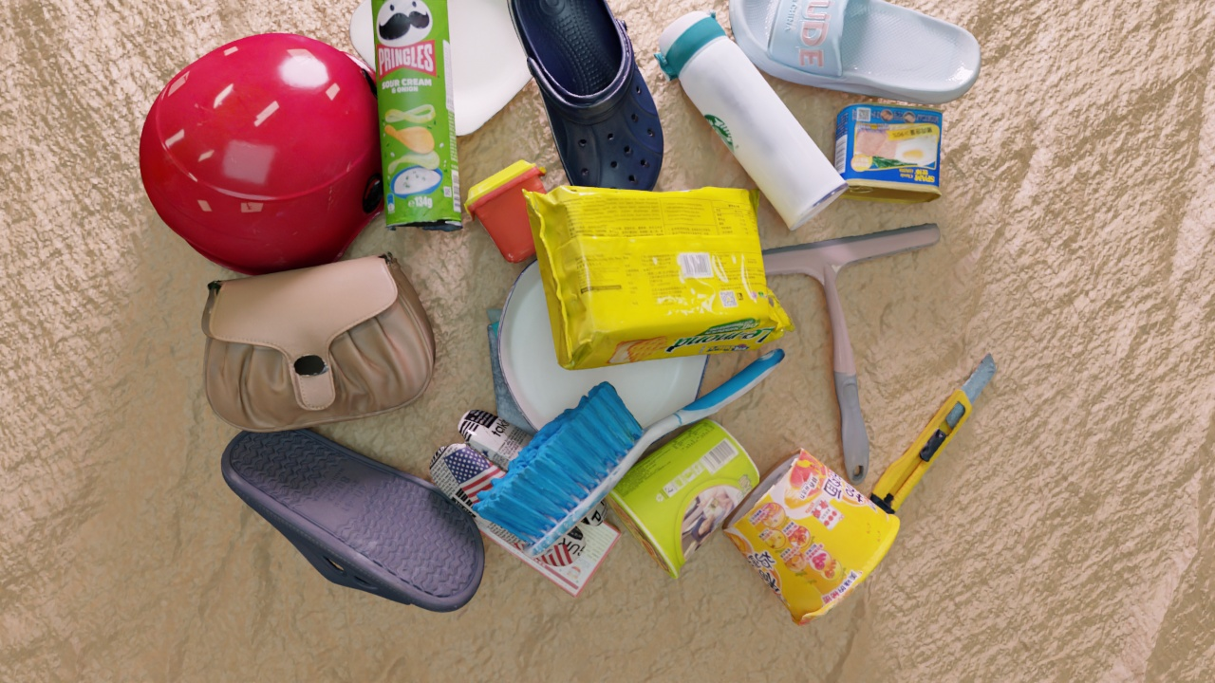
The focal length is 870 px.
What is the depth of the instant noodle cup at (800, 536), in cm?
80.9
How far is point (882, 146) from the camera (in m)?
0.820
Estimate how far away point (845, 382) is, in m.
0.835
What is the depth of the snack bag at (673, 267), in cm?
77.4
